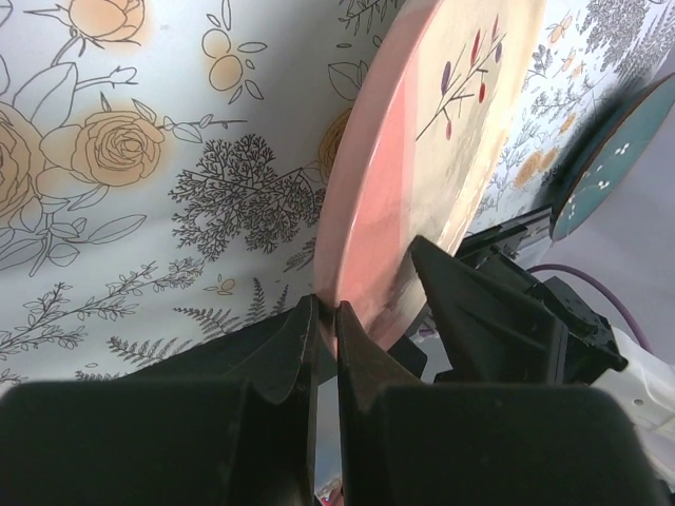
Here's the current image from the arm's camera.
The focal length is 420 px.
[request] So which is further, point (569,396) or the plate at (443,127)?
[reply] The plate at (443,127).
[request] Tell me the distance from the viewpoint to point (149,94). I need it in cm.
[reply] 12.5 cm.
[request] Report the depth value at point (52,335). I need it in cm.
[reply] 15.5 cm.
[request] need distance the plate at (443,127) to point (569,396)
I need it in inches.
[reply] 6.1 in.
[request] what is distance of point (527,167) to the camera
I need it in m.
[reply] 0.384 m.
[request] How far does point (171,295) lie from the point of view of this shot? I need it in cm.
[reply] 18.4 cm.
